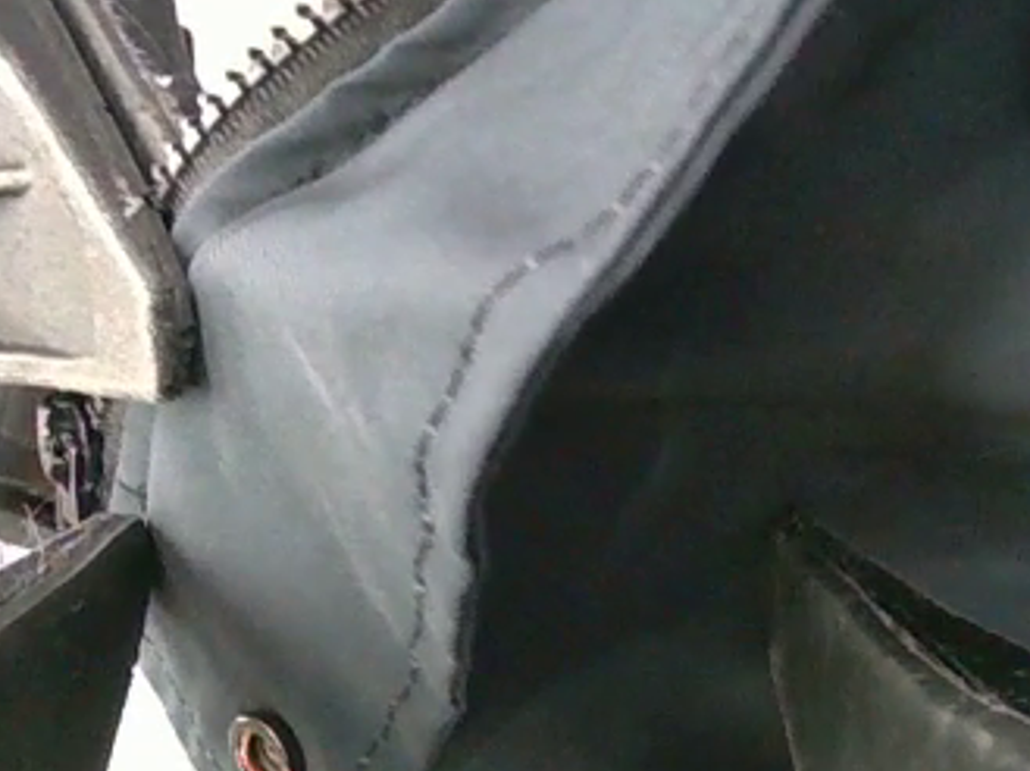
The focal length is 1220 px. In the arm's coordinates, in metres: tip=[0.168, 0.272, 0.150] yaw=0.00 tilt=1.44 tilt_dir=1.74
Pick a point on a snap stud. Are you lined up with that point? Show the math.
Snap stud: pixel (267, 750)
Going straight down, the gripper lands at: (451, 550)
Gap right in the picture ≈ -0.009 m
Gap up in the picture ≈ -0.024 m
Picture right, in the arm's axes = (cos(yaw), sin(yaw)) = (cos(0.00), sin(0.00)) = (1.000, 0.000)
Picture up, in the arm's axes = (-sin(yaw), cos(yaw)) = (0.000, 1.000)
Move = gap right × picture right + gap up × picture up = -0.009 × (1.000, 0.000) + (-0.024) × (0.000, 1.000) = (-0.009, -0.024) m
Target = tip + move = (0.168, 0.272) + (-0.009, -0.024) = (0.159, 0.248) m
Distance to move = √((-0.009)² + (-0.024)²) = 0.026 m
Lined up (within 0.02 m)? 0.026 ≥ 0.02, so no
